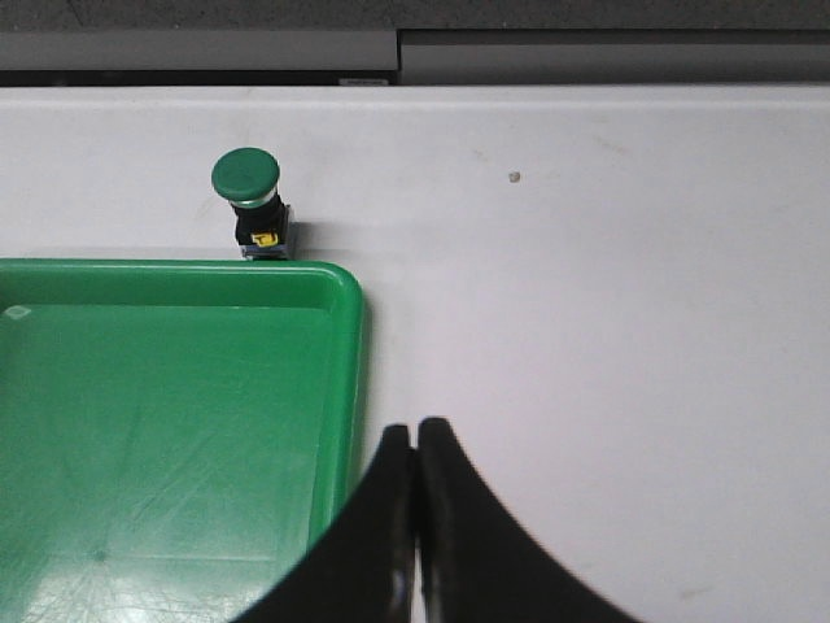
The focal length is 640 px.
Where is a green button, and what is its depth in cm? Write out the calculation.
Position in the image: (247, 174)
Edge pixels: (213, 185), (277, 164)
Apparent size = sqrt((277 - 213)**2 + (185 - 164)**2) = 67 px
Physical size ~ 3.7 cm
Distance from the camera = focal length * physical size / apparent size = 640 * 3.7 / 67 = 35.3 cm
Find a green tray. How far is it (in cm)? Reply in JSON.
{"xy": [179, 395], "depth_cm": 37.5}
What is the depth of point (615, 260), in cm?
42.1
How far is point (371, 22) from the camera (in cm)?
45.0
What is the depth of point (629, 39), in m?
0.476
